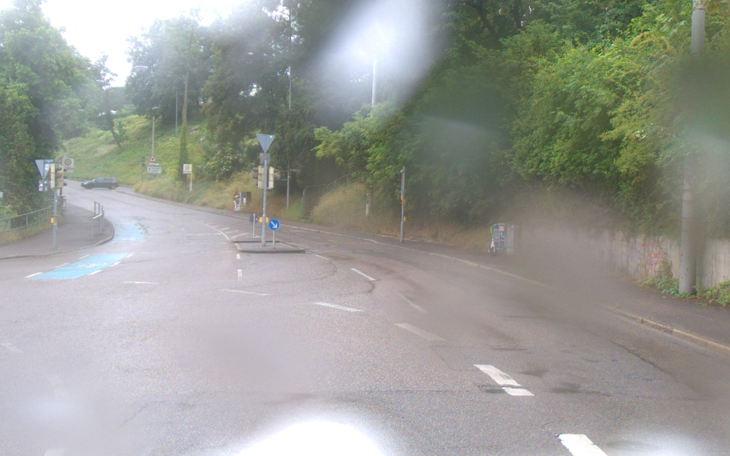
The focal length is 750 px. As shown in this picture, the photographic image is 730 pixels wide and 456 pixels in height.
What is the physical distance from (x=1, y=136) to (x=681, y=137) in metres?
29.1

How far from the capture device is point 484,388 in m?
7.19

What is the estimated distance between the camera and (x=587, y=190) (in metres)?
20.6

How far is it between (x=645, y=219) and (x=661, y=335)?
7399mm

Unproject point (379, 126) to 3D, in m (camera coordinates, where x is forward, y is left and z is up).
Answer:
(33.78, -0.66, 4.35)

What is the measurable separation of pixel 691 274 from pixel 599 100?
189 inches

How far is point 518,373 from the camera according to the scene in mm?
7757

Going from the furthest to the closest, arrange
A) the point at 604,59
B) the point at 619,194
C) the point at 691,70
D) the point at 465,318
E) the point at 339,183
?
the point at 339,183 > the point at 619,194 > the point at 604,59 > the point at 691,70 > the point at 465,318

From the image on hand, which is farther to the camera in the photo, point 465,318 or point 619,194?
point 619,194

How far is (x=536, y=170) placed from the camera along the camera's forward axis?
71.1ft

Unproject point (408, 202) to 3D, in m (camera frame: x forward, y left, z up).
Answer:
(36.21, -2.14, 1.20)

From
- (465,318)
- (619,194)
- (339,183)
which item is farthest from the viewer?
(339,183)

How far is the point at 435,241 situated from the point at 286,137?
790 inches

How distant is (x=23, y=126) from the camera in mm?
33548

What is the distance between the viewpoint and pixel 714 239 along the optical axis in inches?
580

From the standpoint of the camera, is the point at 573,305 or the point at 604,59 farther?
the point at 604,59

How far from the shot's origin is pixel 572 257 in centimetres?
2252

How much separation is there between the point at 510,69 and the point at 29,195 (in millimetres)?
23374

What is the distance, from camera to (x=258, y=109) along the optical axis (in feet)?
171

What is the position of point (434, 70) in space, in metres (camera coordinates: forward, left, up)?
(31.86, -2.98, 6.40)

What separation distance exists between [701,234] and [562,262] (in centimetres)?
770

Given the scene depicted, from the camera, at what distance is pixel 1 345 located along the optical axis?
9.63m

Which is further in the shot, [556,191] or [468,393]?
[556,191]
